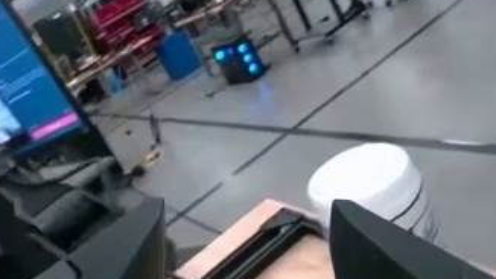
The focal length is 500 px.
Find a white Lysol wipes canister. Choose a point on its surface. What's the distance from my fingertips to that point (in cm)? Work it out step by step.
Where the fingertips would meet: pixel (250, 220), depth ≈ 10.9 cm
White Lysol wipes canister: pixel (372, 176), depth ≈ 47.3 cm
Forward = object depth − fingertip depth = 47.3 − 10.9 = 36.4 cm
Right of the fingertips ≈ 15.2 cm
Down from the fingertips ≈ 2.0 cm
Straight-line distance = √(forward² + right² + down²) = √(36.4² + 15.2² + 2.0²) = 39.5 cm
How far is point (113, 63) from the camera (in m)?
6.157
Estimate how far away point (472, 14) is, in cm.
388.0
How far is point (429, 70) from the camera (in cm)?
337.8
